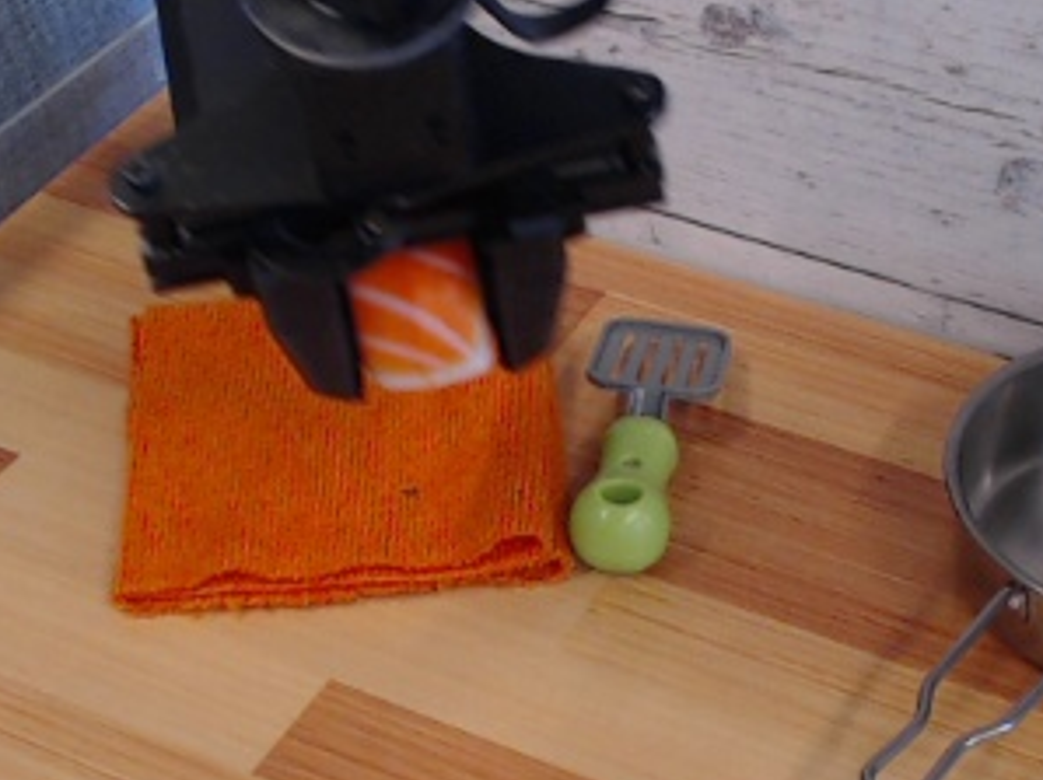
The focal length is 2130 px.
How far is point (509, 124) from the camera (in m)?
0.390
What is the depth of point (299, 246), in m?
0.398
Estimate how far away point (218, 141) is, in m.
0.388
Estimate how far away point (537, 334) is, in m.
0.433
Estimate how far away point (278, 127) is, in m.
0.390
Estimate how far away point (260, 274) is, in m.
0.395
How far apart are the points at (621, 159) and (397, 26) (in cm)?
7.5
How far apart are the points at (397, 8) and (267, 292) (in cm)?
7.8
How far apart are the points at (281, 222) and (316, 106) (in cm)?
3.9
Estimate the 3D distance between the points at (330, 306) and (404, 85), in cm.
5.8
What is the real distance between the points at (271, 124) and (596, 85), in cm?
6.0
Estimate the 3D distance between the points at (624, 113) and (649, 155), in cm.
1.9
